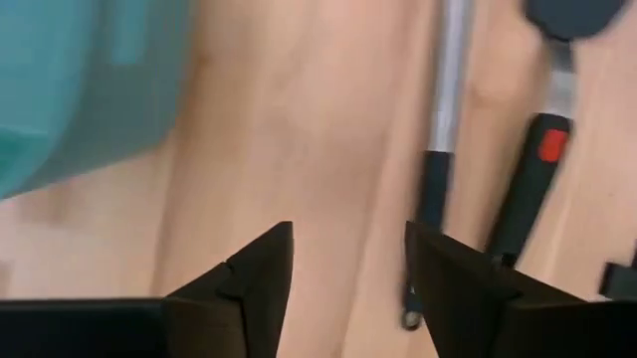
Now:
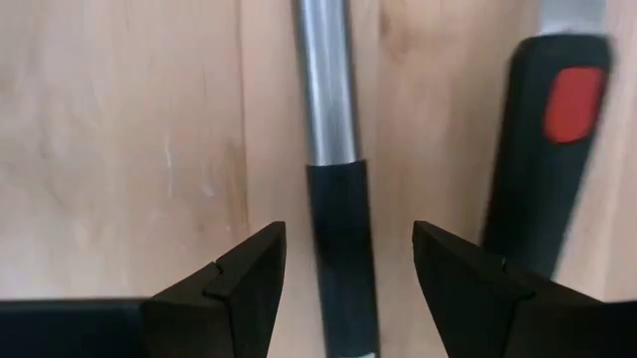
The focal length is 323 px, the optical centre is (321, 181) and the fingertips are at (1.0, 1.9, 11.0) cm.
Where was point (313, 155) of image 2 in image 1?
[429, 144]
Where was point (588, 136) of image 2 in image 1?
[556, 162]
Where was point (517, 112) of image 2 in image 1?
[528, 147]
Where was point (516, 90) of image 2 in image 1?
[529, 137]
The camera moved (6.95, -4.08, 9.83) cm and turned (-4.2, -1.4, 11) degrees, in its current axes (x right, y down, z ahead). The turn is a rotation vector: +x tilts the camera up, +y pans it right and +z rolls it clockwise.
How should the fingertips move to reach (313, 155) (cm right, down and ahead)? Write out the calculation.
In image 1: (429, 144)
Lens distortion: small
With the camera's turn undone = (429, 144) rotated by (4.2, 1.4, -11) degrees = (428, 98)
Shift in x = 428 − 313 = 115 px
Pixels from centre = 428 − 321 = 107 px
Depth = (focal length × move right − pixels from centre × move ahead) ÷ shift = (323 × 6.95 − 107 × 9.83) ÷ 115 = (2244.85 − 1051.81) ÷ 115 = 1193.04 ÷ 115 = 10.4 cm
Right of the camera = (x − centre x) × depth ÷ focal length = (313 − 321) × 10.4 ÷ 323 = -0.3 cm
Down from the camera = (y − centre y) × depth ÷ focal length = (155 − 181) × 10.4 ÷ 323 = -0.8 cm
Offset = (right, down, depth) − fingertips = (-0.3, -0.8, 10.4) − (1.0, 1.9, 11.0) = (-1.3, -2.7, -0.6) cm
Between the fingers? no
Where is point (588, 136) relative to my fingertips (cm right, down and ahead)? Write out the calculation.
In image 1: (556, 162)
Lens distortion: small
With the camera's turn undone = (556, 162) rotated by (4.2, 1.4, -11) degrees = (561, 91)
Shift in y = 91 − 136 = -45 px
Pixels from centre = 91 − 181 = -90 px
Depth = (focal length × move down − pixels from centre × move ahead) ÷ shift = (323 × (-4.08) − (-90) × 9.83) ÷ (-45) = (-1317.84 − (-884.7)) ÷ (-45) = -433.14 ÷ (-45) = 9.6 cm
Right of the camera = (x − centre x) × depth ÷ focal length = (588 − 321) × 9.6 ÷ 323 = 7.9 cm
Down from the camera = (y − centre y) × depth ÷ focal length = (136 − 181) × 9.6 ÷ 323 = -1.3 cm
Offset = (right, down, depth) − fingertips = (7.9, -1.3, 9.6) − (1.0, 1.9, 11.0) = (6.9, -3.2, -1.4) cm
Between the fingers? no
